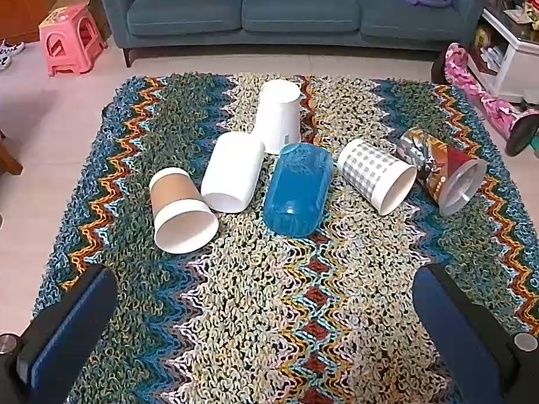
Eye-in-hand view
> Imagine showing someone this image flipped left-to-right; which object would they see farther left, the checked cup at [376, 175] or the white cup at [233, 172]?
the checked cup
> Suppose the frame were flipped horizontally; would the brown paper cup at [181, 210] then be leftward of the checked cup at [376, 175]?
no
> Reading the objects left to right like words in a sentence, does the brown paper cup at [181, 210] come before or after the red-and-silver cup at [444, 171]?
before
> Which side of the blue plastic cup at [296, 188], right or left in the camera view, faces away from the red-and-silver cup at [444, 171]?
left
